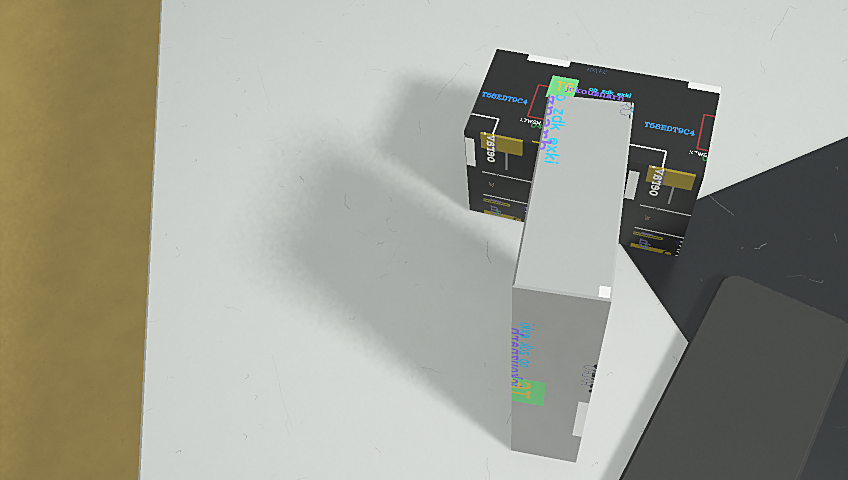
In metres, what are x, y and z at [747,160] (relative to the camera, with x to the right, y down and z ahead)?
(0.200, -0.049, 0.494)

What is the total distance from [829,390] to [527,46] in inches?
11.76

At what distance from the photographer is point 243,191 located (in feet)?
1.695

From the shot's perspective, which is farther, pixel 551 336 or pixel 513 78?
pixel 513 78

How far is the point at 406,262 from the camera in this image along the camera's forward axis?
47.6 centimetres

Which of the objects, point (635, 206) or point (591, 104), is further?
point (635, 206)

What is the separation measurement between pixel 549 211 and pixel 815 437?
21.1cm

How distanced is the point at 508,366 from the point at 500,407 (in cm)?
2.4

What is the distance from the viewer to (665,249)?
456mm

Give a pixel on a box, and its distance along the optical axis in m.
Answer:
(654, 145), 0.410 m

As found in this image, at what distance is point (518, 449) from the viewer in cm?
40.4

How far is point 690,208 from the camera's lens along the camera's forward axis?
419mm

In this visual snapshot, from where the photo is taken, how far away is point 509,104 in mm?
434

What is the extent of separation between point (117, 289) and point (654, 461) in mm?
1008

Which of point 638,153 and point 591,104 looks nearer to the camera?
point 591,104

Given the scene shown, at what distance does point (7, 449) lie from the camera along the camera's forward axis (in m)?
1.087

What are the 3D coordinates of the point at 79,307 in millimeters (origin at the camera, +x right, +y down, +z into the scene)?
(-518, 102, 1202)

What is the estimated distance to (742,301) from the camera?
1.415ft
